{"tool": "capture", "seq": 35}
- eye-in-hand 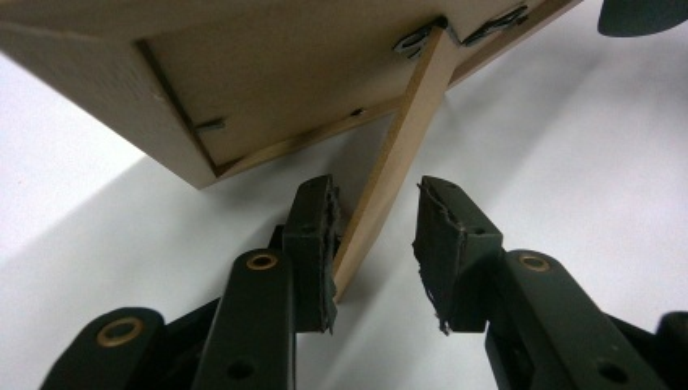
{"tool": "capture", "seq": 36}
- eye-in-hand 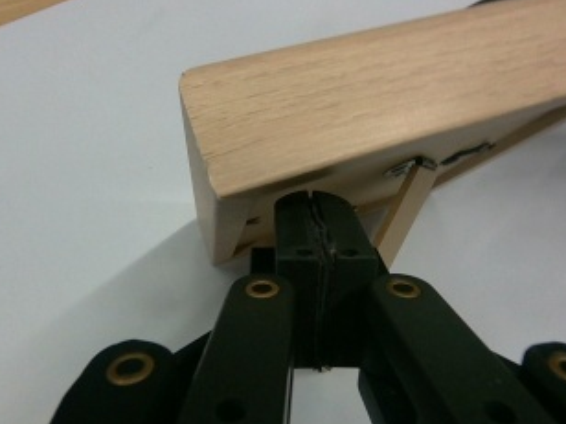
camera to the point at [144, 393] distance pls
approx. 5 centimeters
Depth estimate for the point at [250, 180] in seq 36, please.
approx. 7 centimeters
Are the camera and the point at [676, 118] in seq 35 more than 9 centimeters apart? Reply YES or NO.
YES
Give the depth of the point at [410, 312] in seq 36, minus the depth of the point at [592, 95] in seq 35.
-12 centimeters
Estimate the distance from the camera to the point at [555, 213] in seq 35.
approx. 15 centimeters
